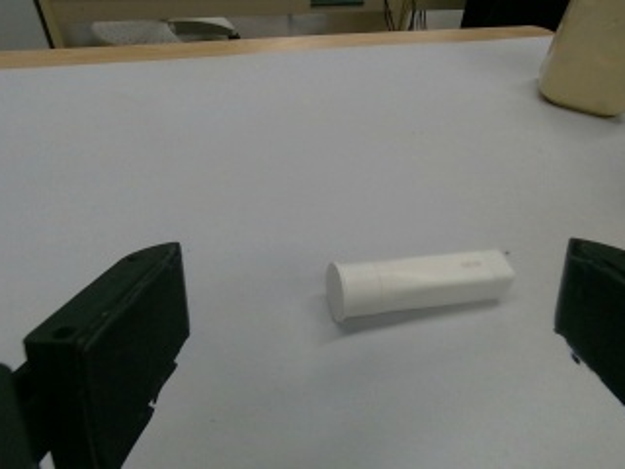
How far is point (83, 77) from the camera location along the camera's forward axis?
35.5 cm

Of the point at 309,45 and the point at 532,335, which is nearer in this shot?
the point at 532,335

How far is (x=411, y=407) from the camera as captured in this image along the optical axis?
17.0 cm

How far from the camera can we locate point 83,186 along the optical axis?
0.839 ft

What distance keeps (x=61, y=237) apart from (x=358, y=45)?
360 mm

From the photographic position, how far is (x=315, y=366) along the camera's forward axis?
18.1cm

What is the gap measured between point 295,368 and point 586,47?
0.363 meters

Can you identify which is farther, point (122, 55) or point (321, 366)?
point (122, 55)

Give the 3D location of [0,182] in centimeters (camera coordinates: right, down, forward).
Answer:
(-18.3, -3.0, 25.3)

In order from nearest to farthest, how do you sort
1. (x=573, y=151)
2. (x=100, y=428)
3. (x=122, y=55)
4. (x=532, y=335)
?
(x=100, y=428) → (x=532, y=335) → (x=573, y=151) → (x=122, y=55)

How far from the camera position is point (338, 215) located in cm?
25.3

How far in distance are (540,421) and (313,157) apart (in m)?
0.204

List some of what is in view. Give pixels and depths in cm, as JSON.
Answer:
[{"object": "cup", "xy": [616, 53], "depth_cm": 34.2}, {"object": "cylinder", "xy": [418, 286], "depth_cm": 19.1}]

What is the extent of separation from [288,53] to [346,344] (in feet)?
1.089

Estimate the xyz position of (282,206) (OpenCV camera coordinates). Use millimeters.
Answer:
(-18, -17, 256)

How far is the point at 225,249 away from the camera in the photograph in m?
0.227

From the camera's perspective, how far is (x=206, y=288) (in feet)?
0.681

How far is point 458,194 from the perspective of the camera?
0.913 feet
